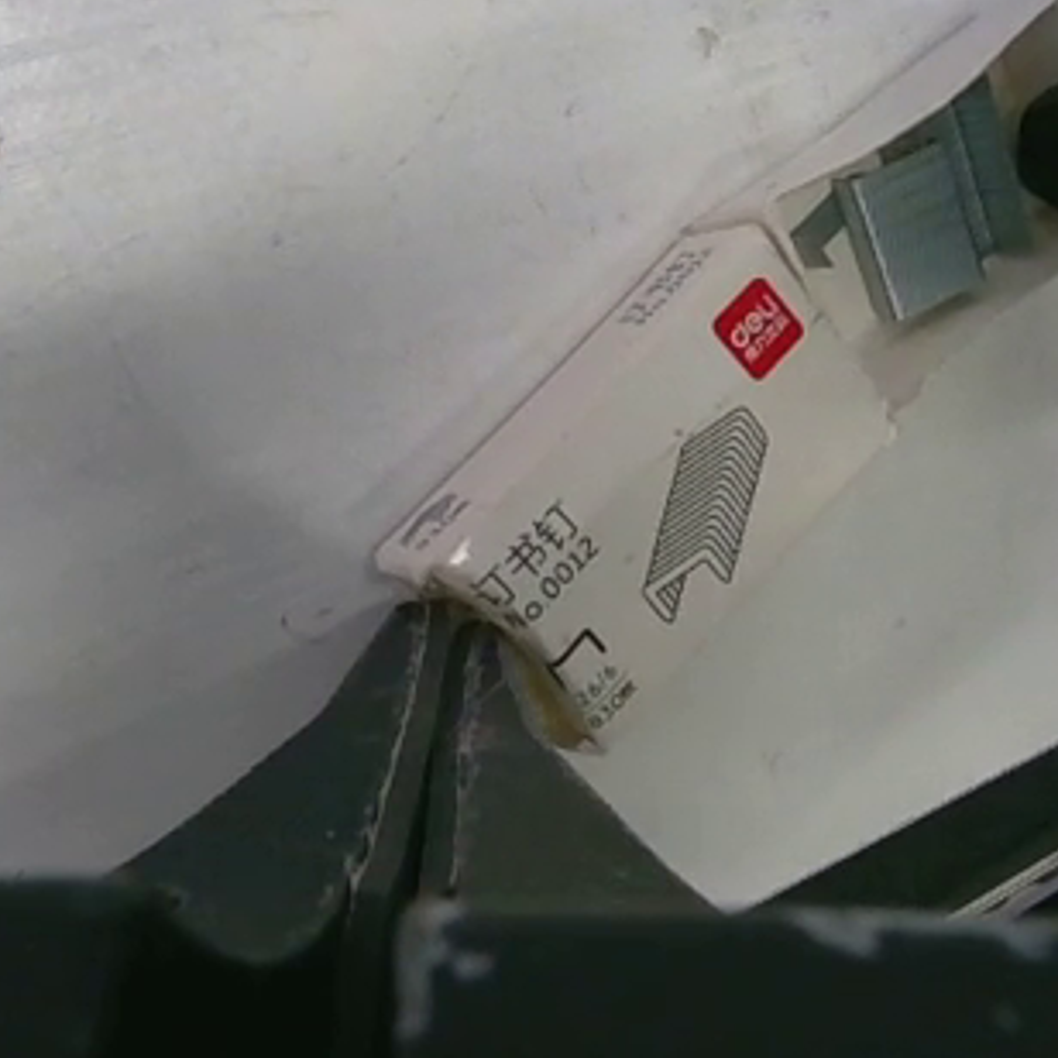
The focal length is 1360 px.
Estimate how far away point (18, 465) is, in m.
0.133
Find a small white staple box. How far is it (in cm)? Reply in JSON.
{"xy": [702, 424], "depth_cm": 14.5}
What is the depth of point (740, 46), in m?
0.158
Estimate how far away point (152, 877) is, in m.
0.077
